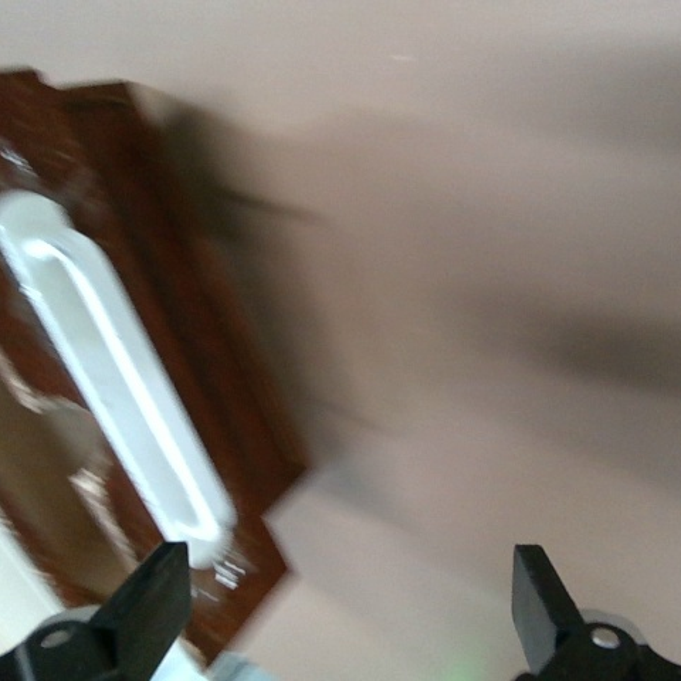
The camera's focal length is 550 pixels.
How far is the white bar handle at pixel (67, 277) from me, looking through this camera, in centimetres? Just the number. 28.1
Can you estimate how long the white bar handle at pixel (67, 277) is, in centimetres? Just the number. 23.1
